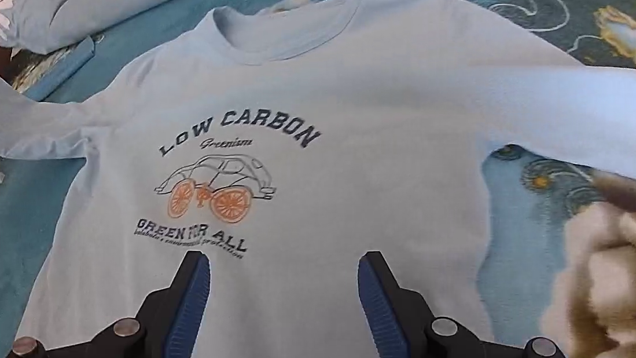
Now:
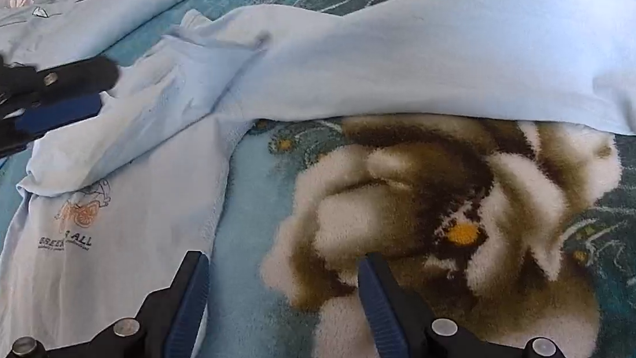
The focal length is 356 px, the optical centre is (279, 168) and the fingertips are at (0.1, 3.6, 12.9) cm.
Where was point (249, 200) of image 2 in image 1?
[517, 240]
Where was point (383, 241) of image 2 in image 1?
out of view
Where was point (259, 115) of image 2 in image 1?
[515, 141]
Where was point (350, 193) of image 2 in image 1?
[611, 253]
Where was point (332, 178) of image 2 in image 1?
[596, 234]
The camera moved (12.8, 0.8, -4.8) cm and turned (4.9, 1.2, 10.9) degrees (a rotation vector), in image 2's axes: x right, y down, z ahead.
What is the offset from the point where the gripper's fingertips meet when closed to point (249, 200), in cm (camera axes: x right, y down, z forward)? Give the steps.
In image 1: (517, 240)
Lens distortion: too large to triangulate
Depth ≈ 18.4 cm
Right of the camera = (x − centre x) × depth ÷ focal length = (249 − 279) × 18.4 ÷ 356 = -1.6 cm
Down from the camera = (y − centre y) × depth ÷ focal length = (200 − 168) × 18.4 ÷ 356 = 1.7 cm
Offset = (right, down, depth) − fingertips = (-1.6, 1.7, 18.4) − (0.1, 3.6, 12.9) = (-1.7, -1.9, 5.5) cm
Between the fingers? no
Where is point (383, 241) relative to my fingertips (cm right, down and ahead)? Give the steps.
In image 1: out of view, so can't triangulate
Depth ≈ 13.5 cm
Right of the camera ≈ 4.1 cm
Down from the camera ≈ 2.9 cm
Offset = (right, down, depth) − fingertips = (4.1, 2.9, 13.5) − (0.1, 3.6, 12.9) = (4.0, -0.7, 0.6) cm
Between the fingers? maybe
